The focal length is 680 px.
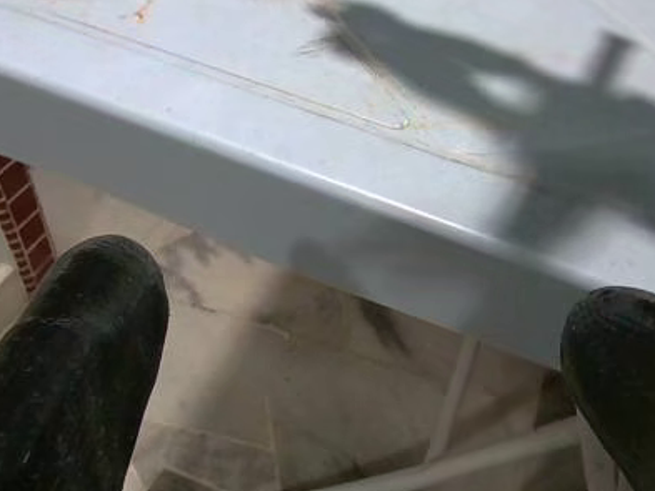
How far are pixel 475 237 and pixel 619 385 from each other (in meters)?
0.094

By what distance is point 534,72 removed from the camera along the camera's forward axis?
24.0 centimetres

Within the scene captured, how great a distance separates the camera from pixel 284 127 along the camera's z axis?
0.680 ft

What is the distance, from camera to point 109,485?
0.251 ft

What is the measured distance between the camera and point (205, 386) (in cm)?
92.1

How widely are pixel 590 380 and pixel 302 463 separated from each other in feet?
2.692

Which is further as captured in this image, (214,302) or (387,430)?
(214,302)

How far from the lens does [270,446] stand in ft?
2.883

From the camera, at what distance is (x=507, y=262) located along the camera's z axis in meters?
0.180

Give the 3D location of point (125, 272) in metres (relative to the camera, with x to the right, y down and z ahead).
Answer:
(-0.027, 0.004, 0.091)

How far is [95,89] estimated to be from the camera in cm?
21.1

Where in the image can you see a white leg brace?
[409,475]

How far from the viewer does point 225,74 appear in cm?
22.2

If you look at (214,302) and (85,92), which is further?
(214,302)

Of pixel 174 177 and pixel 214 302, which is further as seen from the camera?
pixel 214 302

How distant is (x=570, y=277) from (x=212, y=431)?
778 mm

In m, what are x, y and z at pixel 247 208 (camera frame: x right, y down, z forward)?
(-0.025, -0.011, 0.206)

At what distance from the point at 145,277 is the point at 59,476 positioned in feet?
0.117
